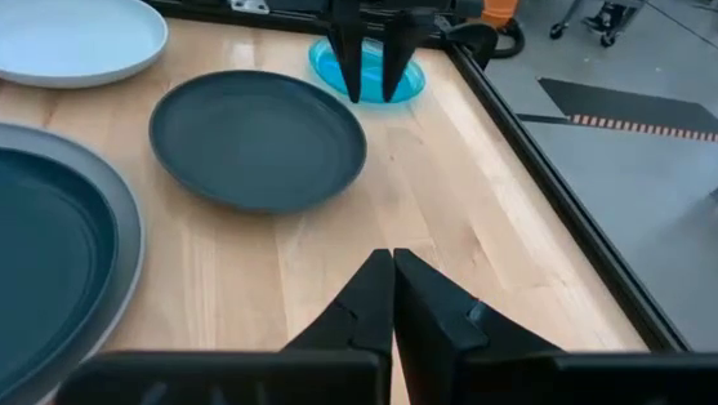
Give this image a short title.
Tableware on a wooden worktop
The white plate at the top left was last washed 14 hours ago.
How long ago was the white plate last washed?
The white plate was last washed 14 hours ago.
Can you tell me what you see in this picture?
Several plates and a shiny translucent dish sit on a light wooden tabletop, with black gripper fingers in view and a grey floor beyond the table.
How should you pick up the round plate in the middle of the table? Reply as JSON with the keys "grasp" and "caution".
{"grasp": "pinch the raised rim from one side", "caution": "keep it level and grip gently so it doesn't slip or chip"}
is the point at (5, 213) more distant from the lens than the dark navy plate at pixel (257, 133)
nope
